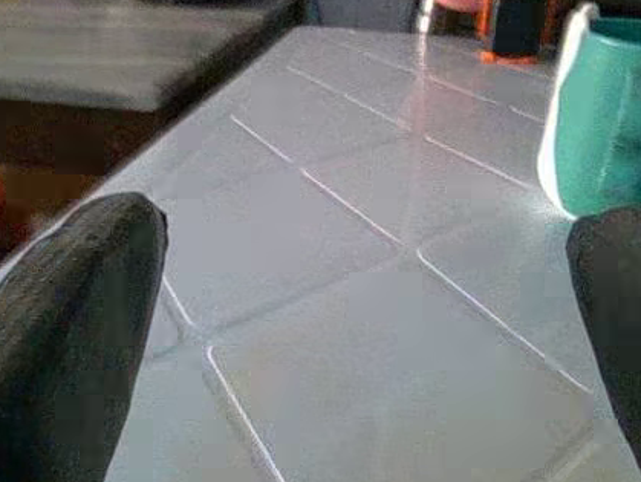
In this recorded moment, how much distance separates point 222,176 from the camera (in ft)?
1.11

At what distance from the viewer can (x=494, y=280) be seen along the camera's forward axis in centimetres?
25.5

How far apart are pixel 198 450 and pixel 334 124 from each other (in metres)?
0.30

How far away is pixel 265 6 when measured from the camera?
828 mm

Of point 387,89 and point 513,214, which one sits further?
point 387,89

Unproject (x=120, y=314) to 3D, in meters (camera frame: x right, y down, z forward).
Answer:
(-0.026, 0.010, 0.081)

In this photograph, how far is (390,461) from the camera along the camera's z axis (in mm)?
170

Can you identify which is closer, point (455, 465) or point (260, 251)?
point (455, 465)

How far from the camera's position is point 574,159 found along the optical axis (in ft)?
1.00

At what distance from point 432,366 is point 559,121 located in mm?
169

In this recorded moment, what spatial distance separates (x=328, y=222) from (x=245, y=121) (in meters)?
0.16

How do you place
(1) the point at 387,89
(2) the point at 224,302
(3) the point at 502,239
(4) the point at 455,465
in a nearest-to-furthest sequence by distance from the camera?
1. (4) the point at 455,465
2. (2) the point at 224,302
3. (3) the point at 502,239
4. (1) the point at 387,89

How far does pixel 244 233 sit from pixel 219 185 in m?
0.06

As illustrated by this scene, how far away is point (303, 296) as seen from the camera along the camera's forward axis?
0.777 feet

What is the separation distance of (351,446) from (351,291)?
0.08m

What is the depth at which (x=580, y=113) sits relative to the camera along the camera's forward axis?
0.29 meters

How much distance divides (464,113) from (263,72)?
0.19m

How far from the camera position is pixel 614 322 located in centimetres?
9.0

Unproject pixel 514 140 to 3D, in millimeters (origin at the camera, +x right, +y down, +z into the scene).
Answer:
(132, -69, 419)

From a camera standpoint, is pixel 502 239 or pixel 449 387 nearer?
pixel 449 387

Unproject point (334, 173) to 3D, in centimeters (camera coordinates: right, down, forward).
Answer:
(0.8, -3.9, 34.8)

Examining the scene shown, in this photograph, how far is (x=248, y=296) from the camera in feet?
0.77

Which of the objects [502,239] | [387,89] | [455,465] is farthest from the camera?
[387,89]
